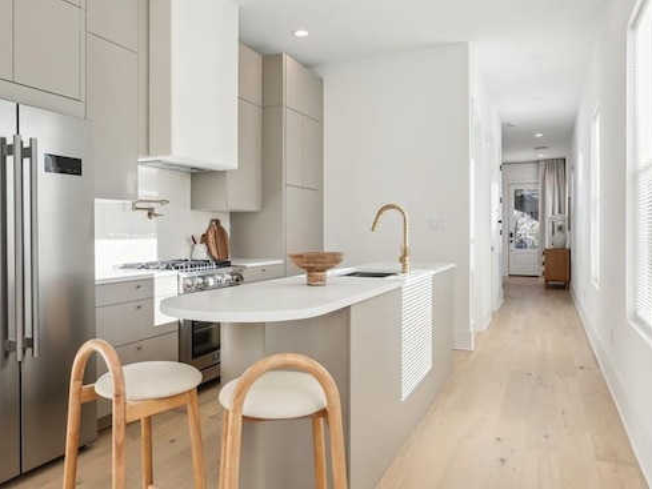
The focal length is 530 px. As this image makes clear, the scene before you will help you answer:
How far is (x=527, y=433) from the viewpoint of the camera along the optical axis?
2.97 m

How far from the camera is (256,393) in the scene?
1.56m

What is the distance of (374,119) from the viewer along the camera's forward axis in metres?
5.29

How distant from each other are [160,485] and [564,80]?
5981mm

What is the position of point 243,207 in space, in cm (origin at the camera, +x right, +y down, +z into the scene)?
(-71, -32, 449)

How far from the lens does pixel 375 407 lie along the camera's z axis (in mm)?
2328

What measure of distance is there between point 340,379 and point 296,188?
3119mm

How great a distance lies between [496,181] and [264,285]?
645cm

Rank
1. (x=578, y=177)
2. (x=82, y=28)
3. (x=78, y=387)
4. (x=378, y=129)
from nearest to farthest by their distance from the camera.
(x=78, y=387) < (x=82, y=28) < (x=378, y=129) < (x=578, y=177)

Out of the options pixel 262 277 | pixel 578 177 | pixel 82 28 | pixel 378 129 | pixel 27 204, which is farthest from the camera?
pixel 578 177

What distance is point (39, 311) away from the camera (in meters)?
2.31

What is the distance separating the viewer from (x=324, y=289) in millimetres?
2205

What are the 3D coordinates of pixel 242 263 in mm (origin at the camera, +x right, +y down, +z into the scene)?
(-683, 150, 4280)

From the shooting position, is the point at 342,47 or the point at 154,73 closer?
the point at 154,73

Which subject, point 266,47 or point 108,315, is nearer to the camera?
point 108,315

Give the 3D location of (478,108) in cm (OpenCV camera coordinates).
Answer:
(159, -143, 569)

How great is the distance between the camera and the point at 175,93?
335 cm

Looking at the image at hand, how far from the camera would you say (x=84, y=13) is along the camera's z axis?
2.66 m

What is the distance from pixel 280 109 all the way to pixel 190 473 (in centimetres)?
324

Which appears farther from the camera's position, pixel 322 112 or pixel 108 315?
pixel 322 112

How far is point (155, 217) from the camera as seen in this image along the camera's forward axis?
13.0 feet

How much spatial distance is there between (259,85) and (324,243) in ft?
5.69

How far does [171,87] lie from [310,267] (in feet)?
5.80
